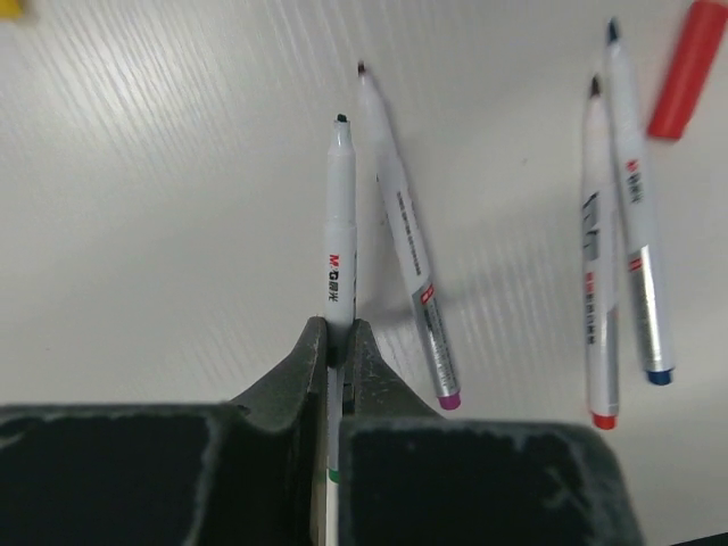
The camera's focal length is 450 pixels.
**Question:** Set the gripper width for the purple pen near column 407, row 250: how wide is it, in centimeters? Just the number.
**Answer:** 1.0

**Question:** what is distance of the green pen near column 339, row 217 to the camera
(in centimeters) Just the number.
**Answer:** 12.7

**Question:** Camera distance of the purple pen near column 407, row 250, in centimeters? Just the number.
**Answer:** 16.1

